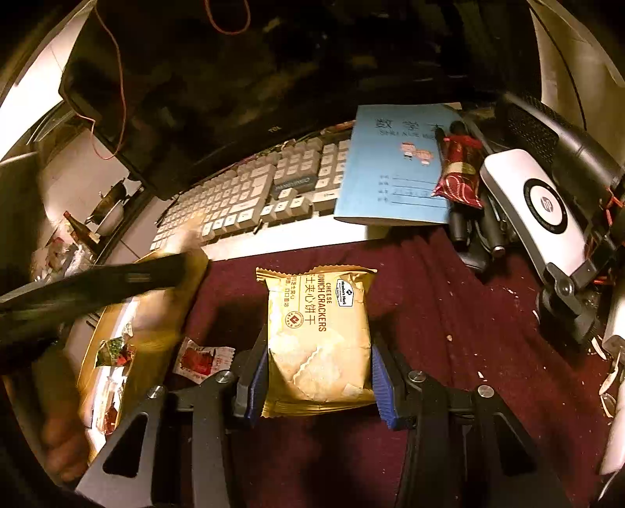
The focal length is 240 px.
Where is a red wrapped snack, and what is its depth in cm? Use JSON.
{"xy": [459, 172], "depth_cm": 13.2}
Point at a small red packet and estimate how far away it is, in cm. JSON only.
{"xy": [201, 358], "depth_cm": 17.3}
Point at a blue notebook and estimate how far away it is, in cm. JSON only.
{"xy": [395, 168], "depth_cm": 18.0}
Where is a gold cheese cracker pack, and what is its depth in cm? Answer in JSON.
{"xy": [318, 336], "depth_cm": 10.4}
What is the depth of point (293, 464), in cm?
10.6
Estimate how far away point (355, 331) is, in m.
0.10
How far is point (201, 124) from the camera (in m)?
0.28
